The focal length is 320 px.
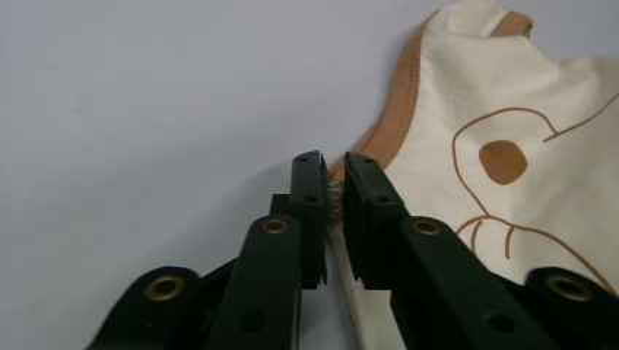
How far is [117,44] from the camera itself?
0.12 metres

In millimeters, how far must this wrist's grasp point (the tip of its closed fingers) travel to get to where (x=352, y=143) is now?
27

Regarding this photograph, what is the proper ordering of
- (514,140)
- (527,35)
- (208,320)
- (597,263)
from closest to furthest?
(208,320)
(597,263)
(514,140)
(527,35)

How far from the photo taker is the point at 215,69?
13.0cm

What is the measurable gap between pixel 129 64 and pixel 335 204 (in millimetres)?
96

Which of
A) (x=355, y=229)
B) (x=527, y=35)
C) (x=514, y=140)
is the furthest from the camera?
(x=527, y=35)

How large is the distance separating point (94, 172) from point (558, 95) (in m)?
0.20

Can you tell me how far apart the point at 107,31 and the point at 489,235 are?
172 millimetres

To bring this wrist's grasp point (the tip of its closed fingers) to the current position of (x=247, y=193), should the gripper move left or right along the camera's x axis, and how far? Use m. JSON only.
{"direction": "left", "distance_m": 0.031}

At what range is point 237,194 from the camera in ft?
0.35

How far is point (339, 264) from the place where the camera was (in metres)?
0.09

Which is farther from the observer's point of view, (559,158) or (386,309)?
(559,158)

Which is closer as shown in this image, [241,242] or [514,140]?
[241,242]

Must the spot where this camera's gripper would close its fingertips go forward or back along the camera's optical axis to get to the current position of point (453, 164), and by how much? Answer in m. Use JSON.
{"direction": "forward", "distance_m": 0.020}

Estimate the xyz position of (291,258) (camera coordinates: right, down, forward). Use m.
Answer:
(-0.004, 0.016, 0.062)

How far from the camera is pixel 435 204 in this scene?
0.12 m

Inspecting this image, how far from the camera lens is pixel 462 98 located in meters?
0.14

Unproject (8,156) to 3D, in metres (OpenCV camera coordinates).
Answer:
(-0.092, -0.006, 0.096)

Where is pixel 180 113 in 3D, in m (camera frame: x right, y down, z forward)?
(-0.048, -0.023, 0.117)

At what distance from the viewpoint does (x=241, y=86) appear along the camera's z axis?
0.422ft

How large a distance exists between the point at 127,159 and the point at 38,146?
27mm

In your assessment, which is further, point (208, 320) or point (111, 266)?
point (111, 266)

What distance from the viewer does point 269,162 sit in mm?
116

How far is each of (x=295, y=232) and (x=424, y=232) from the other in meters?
0.03

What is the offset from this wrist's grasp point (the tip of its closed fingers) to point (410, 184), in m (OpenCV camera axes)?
(0.028, -0.004, 0.005)

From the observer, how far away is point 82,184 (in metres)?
0.10
